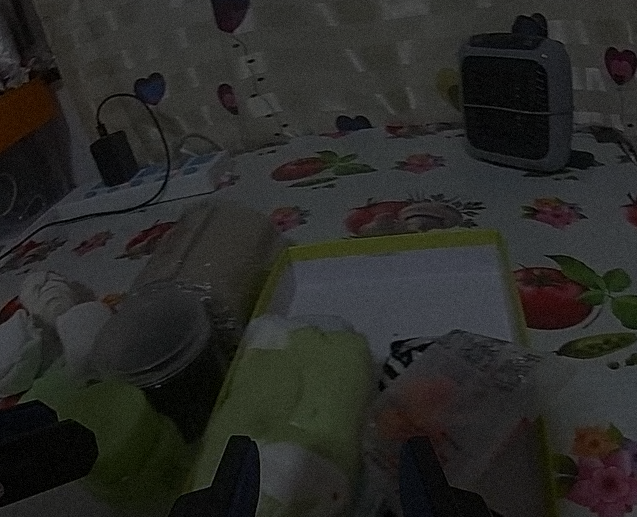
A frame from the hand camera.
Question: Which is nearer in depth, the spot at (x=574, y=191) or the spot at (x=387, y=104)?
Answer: Going with the spot at (x=574, y=191).

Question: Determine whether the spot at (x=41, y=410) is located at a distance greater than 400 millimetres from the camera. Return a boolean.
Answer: false

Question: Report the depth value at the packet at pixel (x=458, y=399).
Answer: Its depth is about 174 millimetres.

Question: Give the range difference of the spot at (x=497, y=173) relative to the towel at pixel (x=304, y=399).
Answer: The gap is 284 millimetres.

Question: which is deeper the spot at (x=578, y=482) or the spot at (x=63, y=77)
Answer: That's the spot at (x=63, y=77).

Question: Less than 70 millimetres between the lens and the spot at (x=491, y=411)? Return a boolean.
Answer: false

